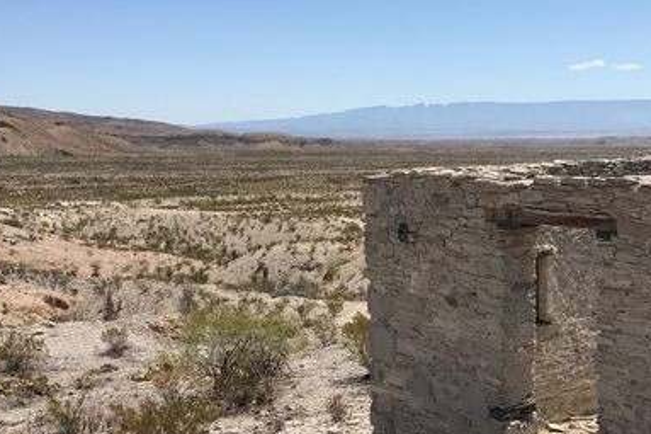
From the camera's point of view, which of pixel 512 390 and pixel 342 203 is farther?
pixel 342 203

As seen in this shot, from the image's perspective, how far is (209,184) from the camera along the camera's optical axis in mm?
64598

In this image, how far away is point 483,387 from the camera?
24.9ft

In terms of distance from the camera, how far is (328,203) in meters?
48.6

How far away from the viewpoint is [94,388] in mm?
14566

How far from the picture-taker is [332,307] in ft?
67.4

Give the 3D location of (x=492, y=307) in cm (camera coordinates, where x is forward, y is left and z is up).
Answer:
(741, -148, -80)

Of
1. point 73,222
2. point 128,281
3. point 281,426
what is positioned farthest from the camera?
point 73,222

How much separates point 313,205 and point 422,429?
39.7m

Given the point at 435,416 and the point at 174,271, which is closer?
the point at 435,416

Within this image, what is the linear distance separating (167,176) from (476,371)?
68260 millimetres

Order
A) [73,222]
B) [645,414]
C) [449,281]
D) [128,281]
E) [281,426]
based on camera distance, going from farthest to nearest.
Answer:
[73,222] → [128,281] → [281,426] → [449,281] → [645,414]

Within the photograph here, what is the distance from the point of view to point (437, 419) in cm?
818

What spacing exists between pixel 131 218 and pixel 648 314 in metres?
36.8

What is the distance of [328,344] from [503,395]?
9706mm

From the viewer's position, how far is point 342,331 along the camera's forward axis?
17.6m

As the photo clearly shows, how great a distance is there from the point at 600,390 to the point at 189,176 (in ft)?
228

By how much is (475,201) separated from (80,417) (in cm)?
774

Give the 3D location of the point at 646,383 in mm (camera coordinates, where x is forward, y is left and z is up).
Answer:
(6323, -2465, -1281)

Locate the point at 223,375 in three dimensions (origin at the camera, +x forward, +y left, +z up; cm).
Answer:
(1357, 162, -252)

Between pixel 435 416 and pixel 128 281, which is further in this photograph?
pixel 128 281

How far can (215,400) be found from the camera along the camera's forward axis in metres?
13.2

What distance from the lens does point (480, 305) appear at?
754 centimetres
